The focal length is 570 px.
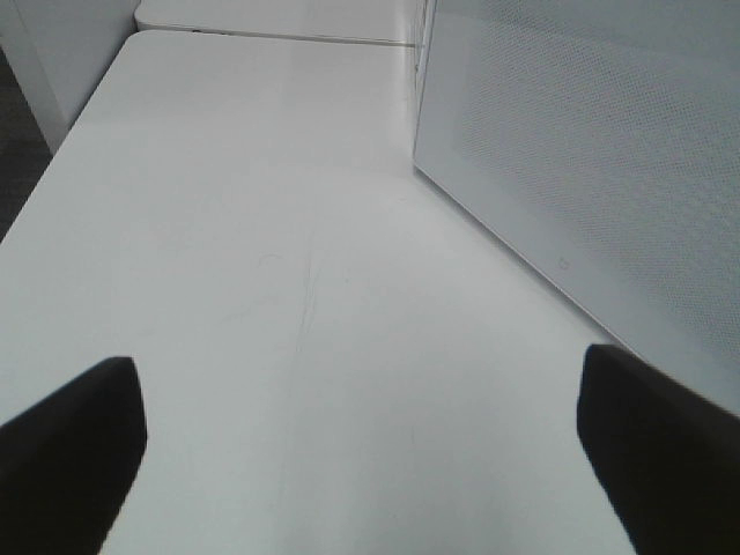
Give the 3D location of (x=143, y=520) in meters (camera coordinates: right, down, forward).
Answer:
(-0.130, 0.157, 0.336)

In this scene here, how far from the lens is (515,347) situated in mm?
426

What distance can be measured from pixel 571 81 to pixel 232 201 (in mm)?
300

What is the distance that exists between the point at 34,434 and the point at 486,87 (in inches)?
15.50

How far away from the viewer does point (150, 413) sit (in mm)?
380

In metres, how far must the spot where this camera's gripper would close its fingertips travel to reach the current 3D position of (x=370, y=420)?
0.274

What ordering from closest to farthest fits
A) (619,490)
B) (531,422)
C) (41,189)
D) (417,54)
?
1. (619,490)
2. (531,422)
3. (41,189)
4. (417,54)

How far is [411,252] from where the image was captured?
1.587 feet

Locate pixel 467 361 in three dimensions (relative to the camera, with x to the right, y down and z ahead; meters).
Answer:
(0.073, 0.080, 0.417)

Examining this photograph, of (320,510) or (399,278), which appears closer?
(320,510)

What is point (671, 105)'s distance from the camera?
1.030 feet

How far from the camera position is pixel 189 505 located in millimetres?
342

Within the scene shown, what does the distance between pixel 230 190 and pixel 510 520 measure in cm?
35.3

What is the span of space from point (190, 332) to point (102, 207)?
0.162m

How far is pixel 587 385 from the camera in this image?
4.66 inches

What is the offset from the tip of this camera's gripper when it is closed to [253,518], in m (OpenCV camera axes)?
(-0.067, 0.125, 0.218)

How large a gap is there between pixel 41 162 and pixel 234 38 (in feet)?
0.863

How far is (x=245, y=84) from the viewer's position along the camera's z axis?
0.638 meters

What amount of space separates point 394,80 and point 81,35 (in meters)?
0.331

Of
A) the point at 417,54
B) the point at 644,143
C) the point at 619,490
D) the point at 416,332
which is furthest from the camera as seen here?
the point at 417,54

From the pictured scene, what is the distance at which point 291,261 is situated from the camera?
0.471m

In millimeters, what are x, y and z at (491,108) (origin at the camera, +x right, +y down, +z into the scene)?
(93, -108, 428)

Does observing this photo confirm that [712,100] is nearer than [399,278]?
Yes

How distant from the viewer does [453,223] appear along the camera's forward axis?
1.668 ft

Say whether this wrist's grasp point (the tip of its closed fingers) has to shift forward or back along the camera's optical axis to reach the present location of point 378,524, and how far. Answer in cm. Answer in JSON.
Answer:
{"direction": "forward", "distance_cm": 21.9}

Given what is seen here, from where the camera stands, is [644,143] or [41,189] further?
[41,189]

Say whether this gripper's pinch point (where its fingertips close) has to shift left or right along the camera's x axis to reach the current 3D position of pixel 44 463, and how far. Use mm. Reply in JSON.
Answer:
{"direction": "left", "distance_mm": 48}
